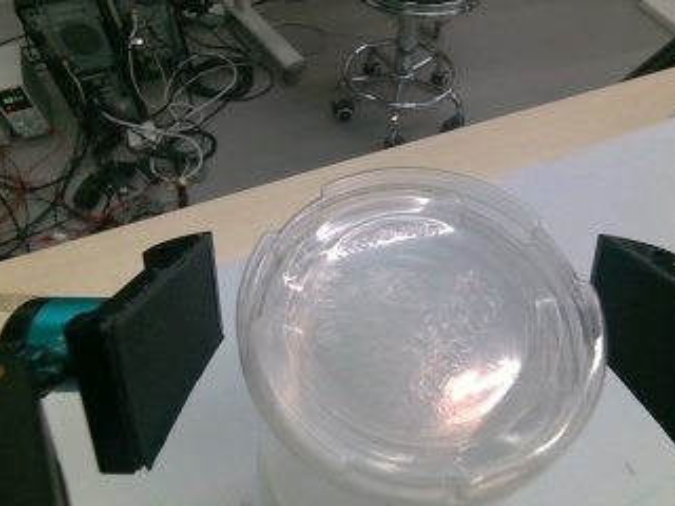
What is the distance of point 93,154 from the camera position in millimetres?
1238

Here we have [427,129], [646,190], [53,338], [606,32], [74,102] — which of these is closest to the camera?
[53,338]

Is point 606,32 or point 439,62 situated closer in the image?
point 439,62

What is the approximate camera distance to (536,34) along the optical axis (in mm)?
1653

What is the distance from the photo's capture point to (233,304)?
0.882 ft

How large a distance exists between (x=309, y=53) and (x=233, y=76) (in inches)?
11.32

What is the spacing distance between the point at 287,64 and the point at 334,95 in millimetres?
169

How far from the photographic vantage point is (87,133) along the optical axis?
48.26 inches

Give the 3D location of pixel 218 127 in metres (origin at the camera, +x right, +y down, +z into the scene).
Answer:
(-0.343, -0.364, 1.343)

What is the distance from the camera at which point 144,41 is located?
1.259 metres

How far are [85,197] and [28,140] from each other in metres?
0.299

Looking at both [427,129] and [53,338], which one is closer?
[53,338]

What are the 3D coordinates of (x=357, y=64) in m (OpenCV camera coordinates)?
(0.069, -0.632, 1.528)

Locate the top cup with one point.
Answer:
[420, 348]

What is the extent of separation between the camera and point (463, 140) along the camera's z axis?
385mm

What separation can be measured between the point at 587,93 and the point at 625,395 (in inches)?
12.16

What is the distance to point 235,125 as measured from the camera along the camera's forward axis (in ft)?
4.428

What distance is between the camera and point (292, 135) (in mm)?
1330
